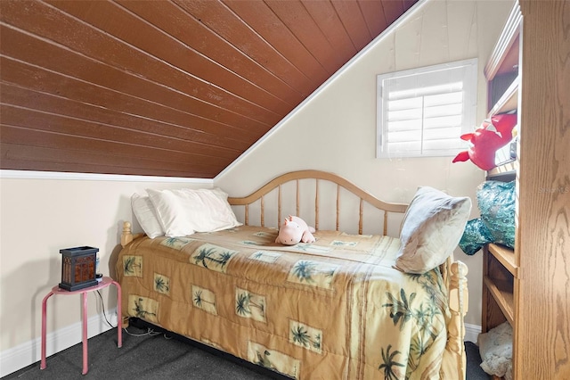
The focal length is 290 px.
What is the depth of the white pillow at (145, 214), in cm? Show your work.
Opposite edges: (136, 193), (155, 238)
Actual size ≈ 33.2 cm
Size in pixels = √((155 - 136)² + (238 - 193)²) = 49 px
Depth = focal length × actual size / size in pixels = 290 × 33.2 / 49 = 196.5 cm
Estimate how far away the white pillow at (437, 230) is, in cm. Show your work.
Opposite edges: (439, 190), (417, 274)
Actual size ≈ 33.3 cm
Size in pixels = √((439 - 417)² + (274 - 190)²) = 87 px
Depth = focal length × actual size / size in pixels = 290 × 33.3 / 87 = 111.0 cm
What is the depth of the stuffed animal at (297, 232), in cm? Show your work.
Opposite edges: (275, 239), (315, 239)
Actual size ≈ 24.4 cm
Size in pixels = 315 - 275 = 40 px
Depth = focal length × actual size / size in pixels = 290 × 24.4 / 40 = 176.9 cm
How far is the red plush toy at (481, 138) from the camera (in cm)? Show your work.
Opposite edges: (503, 113), (484, 170)
Actual size ≈ 30.0 cm
Size in pixels = √((503 - 484)² + (170 - 113)²) = 60 px
Depth = focal length × actual size / size in pixels = 290 × 30.0 / 60 = 145.0 cm
